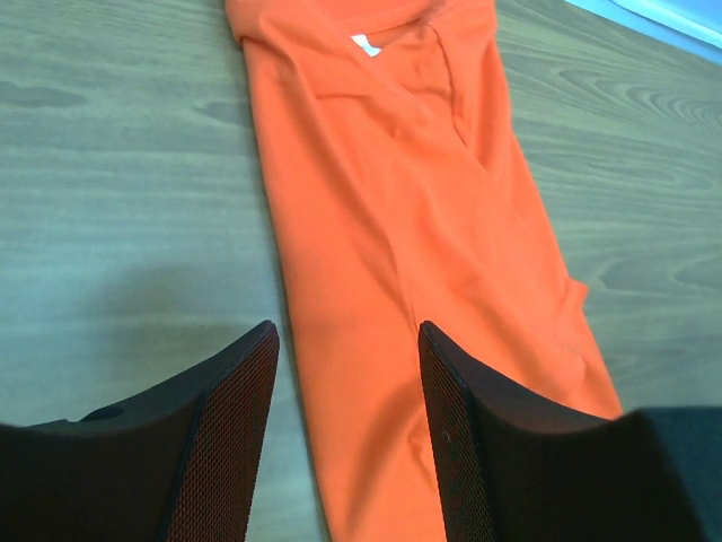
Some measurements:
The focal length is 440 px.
Operator: Judging by the photo, are the gripper fingertips left of the fabric at column 410, row 217 or right of it?
Robot: Left.
Operator: Express, in the camera's frame, the shift needed to bring the fabric at column 410, row 217 to the location of the small white label at column 372, row 51: left/right, up/down, forward/back.
Robot: 23 mm to the left, then 101 mm up, then 6 mm back.
